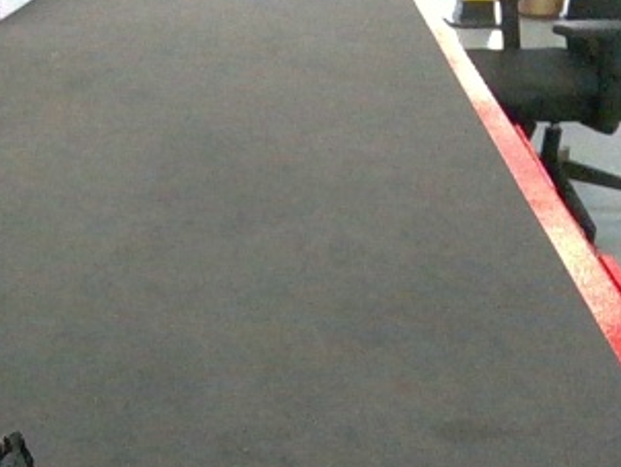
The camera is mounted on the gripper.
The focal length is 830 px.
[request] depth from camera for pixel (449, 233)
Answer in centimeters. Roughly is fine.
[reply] About 64 cm from the camera.
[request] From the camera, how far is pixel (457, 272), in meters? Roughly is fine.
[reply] 0.58 m or so.
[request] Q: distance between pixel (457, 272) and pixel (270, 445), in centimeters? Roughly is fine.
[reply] I get 22 cm.
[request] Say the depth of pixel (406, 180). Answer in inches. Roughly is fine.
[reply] About 29 in from the camera.
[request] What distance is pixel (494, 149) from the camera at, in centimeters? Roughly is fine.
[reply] It's 80 cm away.
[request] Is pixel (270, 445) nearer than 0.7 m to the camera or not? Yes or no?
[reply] Yes
